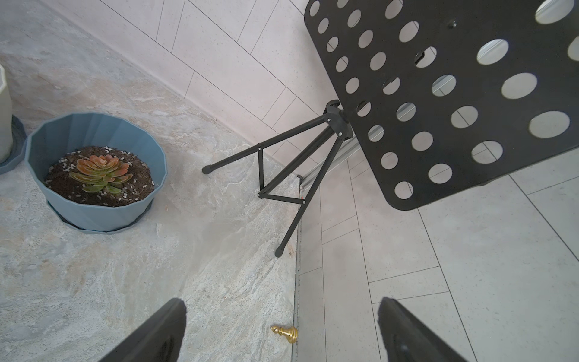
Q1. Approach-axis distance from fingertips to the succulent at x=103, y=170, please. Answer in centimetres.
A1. 20 centimetres

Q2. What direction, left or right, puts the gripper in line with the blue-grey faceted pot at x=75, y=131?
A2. left

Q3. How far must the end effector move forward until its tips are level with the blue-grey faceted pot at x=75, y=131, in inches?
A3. 9 inches

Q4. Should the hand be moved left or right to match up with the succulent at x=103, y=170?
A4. left

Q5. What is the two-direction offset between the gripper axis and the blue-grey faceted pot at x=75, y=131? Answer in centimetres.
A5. left: 29 centimetres, up: 3 centimetres

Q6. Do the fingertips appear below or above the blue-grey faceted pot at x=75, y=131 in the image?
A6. below

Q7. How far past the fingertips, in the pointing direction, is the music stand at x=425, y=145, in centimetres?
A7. 19 centimetres

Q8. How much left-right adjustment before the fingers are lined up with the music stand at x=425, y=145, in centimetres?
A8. right: 18 centimetres

